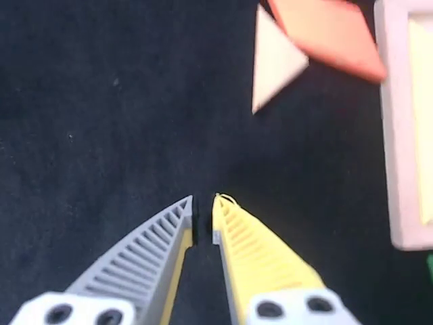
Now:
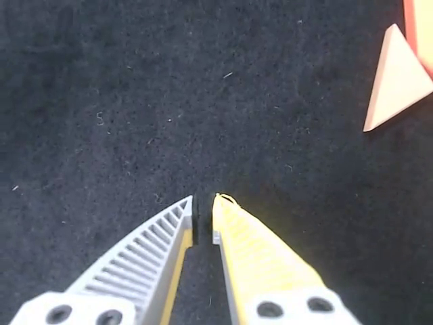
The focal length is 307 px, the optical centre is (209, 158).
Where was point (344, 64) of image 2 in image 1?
[224, 53]
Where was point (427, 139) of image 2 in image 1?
[315, 108]
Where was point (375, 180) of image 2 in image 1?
[274, 156]
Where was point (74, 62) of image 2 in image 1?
out of view
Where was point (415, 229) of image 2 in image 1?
[319, 194]
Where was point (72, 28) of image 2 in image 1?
out of view
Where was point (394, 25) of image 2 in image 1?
[261, 6]
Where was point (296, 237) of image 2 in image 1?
hidden
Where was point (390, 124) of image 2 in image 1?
[278, 101]
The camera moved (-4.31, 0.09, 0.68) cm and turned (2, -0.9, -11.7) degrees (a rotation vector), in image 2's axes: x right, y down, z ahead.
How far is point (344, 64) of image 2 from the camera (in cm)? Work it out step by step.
Match in image 1: (224, 53)
Lens distortion: small
Without the rotation = (224, 53) rotated by (-2, 0.9, 11.7) degrees = (248, 70)
Disparity in x = 248 - 344 = -96 px
Pixels from centre = 248 - 209 = 39 px
Depth = (focal length · move right - pixels from centre · move ahead) / disparity = (307 · (-4.31) - 39 · 0.68) / (-96) = (-1323.17 - 26.52) / (-96) = -1349.69 / (-96) = 14.1 cm
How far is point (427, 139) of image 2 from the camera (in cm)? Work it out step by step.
Match in image 1: (315, 108)
Lens distortion: small
Without the rotation = (315, 108) rotated by (-2, 0.9, 11.7) degrees = (327, 142)
Disparity in x = 327 - 427 = -100 px
Pixels from centre = 327 - 209 = 118 px
Depth = (focal length · move right - pixels from centre · move ahead) / disparity = (307 · (-4.31) - 118 · 0.68) / (-100) = (-1323.17 - 80.24) / (-100) = -1403.41 / (-100) = 14.0 cm
